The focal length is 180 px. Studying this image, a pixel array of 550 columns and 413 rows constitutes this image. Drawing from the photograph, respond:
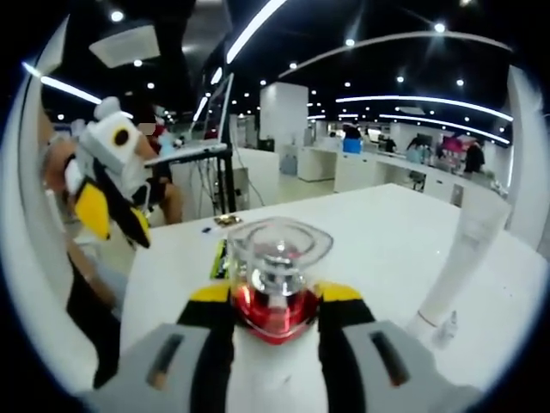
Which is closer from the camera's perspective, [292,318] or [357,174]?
[292,318]

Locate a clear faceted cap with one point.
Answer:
(277, 258)

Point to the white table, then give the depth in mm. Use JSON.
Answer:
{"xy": [378, 224], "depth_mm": 431}

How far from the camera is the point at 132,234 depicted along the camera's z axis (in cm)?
13.5

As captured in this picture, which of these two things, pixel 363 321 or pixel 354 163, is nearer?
pixel 363 321

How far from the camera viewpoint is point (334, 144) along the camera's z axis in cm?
309.2

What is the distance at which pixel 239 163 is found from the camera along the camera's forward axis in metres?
1.87

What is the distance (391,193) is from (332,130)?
16.705 ft

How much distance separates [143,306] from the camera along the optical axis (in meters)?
0.18

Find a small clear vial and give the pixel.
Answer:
[446,327]

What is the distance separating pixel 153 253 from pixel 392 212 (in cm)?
66.6

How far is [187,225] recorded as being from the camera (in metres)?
0.42

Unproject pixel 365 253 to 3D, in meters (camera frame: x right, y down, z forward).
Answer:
(0.177, 0.097, 0.317)

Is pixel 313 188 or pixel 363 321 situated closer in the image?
pixel 363 321

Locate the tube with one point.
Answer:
(462, 258)

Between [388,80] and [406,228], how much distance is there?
15.021ft

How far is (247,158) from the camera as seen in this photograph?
6.151 feet

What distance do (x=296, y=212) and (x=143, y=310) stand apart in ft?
1.43

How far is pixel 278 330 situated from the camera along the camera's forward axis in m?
0.07

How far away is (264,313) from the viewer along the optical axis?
73mm

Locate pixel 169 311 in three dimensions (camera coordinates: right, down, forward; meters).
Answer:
(-0.147, 0.147, 0.184)
